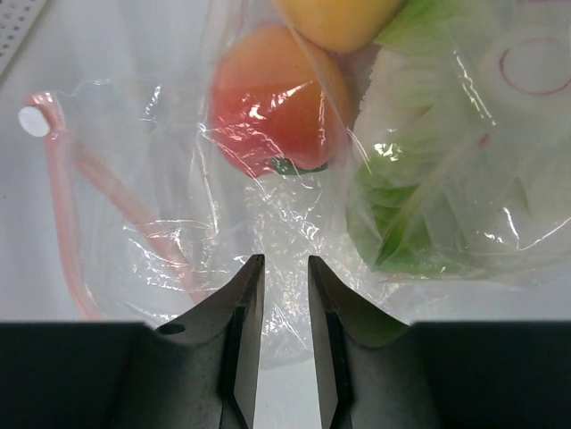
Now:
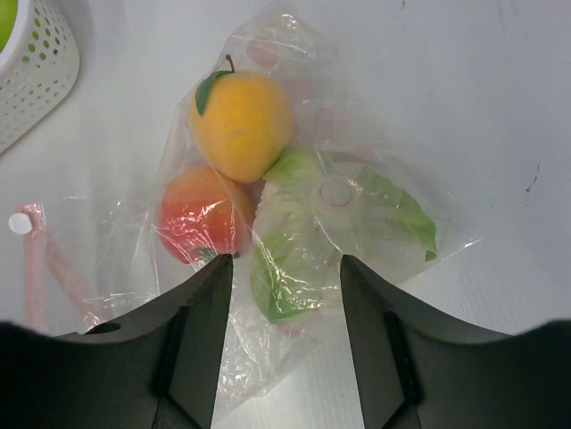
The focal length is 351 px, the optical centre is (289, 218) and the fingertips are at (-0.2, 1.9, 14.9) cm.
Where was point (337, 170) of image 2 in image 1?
[530, 16]
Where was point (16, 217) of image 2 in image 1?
[27, 113]
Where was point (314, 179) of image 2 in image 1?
[483, 37]
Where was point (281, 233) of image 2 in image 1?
[408, 145]
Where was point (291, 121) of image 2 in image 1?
out of view
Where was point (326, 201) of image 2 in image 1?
[515, 84]
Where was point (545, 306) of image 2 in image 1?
out of view
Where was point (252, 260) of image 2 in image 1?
[353, 183]
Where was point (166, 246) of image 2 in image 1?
[223, 154]
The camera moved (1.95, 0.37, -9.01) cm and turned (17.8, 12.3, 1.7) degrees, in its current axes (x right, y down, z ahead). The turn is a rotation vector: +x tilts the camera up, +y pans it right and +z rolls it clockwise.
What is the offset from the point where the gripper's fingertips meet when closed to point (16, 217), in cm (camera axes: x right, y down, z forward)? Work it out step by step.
In image 1: (27, 113)
Lens distortion: small
With the camera's turn undone = (27, 113) rotated by (-17.8, -12.3, -1.7) degrees = (-100, 226)
Shift in x = -100 - 16 = -116 px
Pixels from centre = -100 - 289 = -389 px
Depth = (focal length · move right - pixels from centre · move ahead) / shift = (351 · 1.95 - (-389) · (-9.01)) / (-116) = (684.45 - 3504.89) / (-116) = -2820.44 / (-116) = 24.3 cm
Right of the camera ≈ -19.2 cm
Down from the camera ≈ -0.1 cm
Offset = (right, down, depth) - fingertips = (-19.2, -0.1, 24.3) - (-0.2, 1.9, 14.9) = (-19.0, -2.0, 9.4) cm
If I closed now, would that point be between the fingertips? no
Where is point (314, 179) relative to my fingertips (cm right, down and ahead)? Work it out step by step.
In image 1: (483, 37)
Lens distortion: small
With the camera's turn undone = (483, 37) rotated by (-17.8, -12.3, -1.7) degrees = (377, 165)
Shift in x = 377 - 314 = 63 px
Pixels from centre = 377 - 289 = 88 px
Depth = (focal length · move right - pixels from centre · move ahead) / shift = (351 · 1.95 - 88 · (-9.01)) / 63 = (684.45 - (-792.88)) / 63 = 1477.33 / 63 = 23.4 cm
Right of the camera = (x - centre x) · depth / focal length = (314 - 289) · 23.4 / 351 = 1.7 cm
Down from the camera = (y - centre y) · depth / focal length = (179 - 218) · 23.4 / 351 = -2.6 cm
Offset = (right, down, depth) - fingertips = (1.7, -2.6, 23.4) - (-0.2, 1.9, 14.9) = (1.9, -4.5, 8.5) cm
If I closed now, would that point be between the fingertips? no
